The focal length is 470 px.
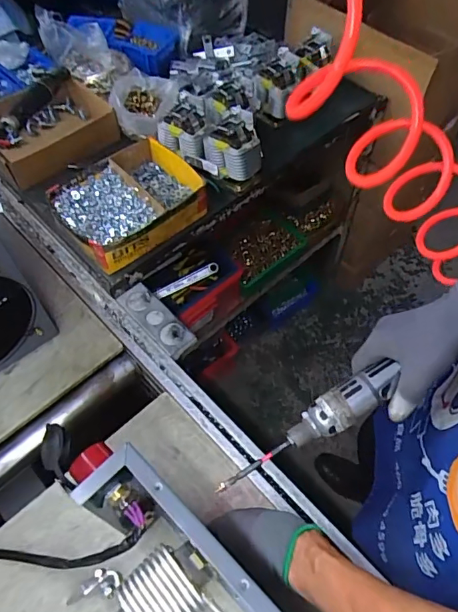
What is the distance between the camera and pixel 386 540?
1.951ft

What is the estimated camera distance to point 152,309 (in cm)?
79.6

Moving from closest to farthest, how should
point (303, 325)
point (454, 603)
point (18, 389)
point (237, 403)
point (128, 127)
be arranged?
point (454, 603) → point (18, 389) → point (128, 127) → point (237, 403) → point (303, 325)

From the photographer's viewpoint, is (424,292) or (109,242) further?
(424,292)

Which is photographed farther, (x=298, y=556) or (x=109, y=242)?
(x=109, y=242)

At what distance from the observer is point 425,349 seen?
46.9 cm

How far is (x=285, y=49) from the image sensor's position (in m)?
1.00

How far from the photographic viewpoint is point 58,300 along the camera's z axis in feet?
2.60

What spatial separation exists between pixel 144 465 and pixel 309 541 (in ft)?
0.66

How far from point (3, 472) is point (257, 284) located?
30.46 inches

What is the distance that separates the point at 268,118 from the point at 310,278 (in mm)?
692

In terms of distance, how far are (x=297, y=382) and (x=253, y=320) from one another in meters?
0.25

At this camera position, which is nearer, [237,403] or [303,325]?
[237,403]

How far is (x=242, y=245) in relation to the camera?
4.232 ft

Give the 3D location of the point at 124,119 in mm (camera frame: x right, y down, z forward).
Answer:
(-207, -369, 932)

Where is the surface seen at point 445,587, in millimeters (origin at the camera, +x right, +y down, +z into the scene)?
(210, 273, 457)

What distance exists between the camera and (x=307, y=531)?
499mm

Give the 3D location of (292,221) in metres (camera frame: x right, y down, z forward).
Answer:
(0.183, -0.245, 1.355)

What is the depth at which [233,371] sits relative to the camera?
59.61 inches

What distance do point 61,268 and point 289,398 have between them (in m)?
0.88

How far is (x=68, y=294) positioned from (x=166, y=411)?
0.28 metres

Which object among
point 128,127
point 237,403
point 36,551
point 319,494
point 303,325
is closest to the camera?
point 36,551

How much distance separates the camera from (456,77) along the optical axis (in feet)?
3.50
